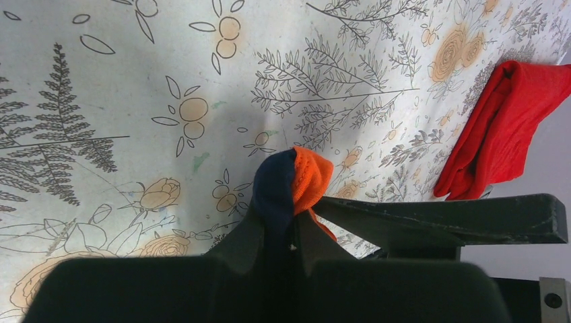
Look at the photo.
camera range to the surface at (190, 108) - 12 cm
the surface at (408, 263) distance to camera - 3 cm
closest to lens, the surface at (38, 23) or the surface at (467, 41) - The surface at (38, 23)
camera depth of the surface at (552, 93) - 37 cm
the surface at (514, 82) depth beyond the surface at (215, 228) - 12 cm
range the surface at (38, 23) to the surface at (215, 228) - 12 cm
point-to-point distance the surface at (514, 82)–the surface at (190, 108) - 33 cm
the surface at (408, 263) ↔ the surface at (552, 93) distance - 48 cm
